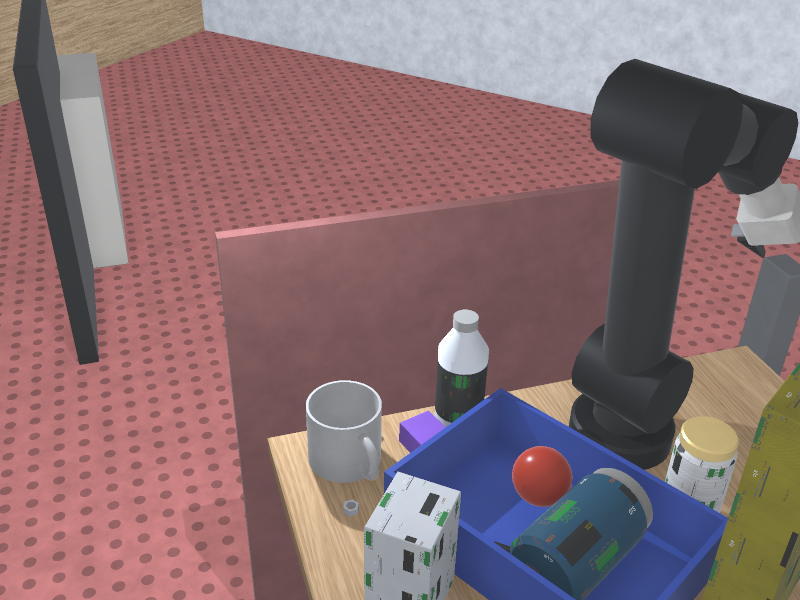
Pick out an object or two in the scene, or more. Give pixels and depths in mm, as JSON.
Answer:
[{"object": "box", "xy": [411, 541], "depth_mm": 795}]

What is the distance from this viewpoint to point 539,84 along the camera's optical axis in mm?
4086

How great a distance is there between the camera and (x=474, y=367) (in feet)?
3.457

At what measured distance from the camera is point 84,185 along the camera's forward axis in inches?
105.32

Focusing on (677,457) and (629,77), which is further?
(677,457)

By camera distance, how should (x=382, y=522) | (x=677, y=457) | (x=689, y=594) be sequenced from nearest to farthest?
(x=382, y=522)
(x=689, y=594)
(x=677, y=457)

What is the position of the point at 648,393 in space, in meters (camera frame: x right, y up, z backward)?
(0.278, -0.104, -0.989)

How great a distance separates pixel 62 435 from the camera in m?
2.184

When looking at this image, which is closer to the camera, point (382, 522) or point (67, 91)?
point (382, 522)

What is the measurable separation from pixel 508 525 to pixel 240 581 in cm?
101.7

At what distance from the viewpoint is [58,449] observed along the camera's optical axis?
214.3 cm

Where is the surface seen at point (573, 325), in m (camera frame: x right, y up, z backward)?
(0.305, -0.045, -1.558)

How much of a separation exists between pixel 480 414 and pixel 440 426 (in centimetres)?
5.9

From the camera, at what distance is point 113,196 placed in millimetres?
2722

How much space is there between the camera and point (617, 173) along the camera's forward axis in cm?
350.9

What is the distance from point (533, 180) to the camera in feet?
11.287

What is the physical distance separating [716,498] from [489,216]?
1.929 ft

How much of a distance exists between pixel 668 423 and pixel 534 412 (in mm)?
178
